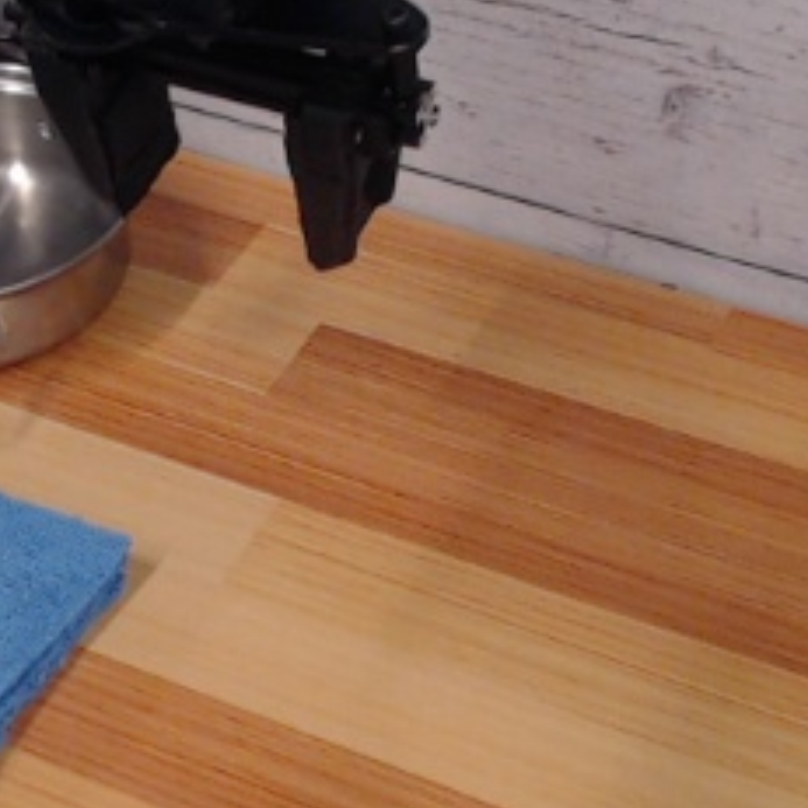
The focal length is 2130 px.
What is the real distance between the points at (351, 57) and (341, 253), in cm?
4.8
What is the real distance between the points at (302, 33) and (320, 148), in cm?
2.5
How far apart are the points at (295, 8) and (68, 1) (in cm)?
5.6
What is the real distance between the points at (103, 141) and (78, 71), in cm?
2.2
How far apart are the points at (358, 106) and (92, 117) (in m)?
0.068
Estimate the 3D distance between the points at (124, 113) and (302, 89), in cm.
5.7
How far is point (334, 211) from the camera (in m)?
0.450
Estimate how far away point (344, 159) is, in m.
0.435
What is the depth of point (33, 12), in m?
0.458
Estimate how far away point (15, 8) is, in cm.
46.6
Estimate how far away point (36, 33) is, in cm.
45.5
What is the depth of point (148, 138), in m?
0.492
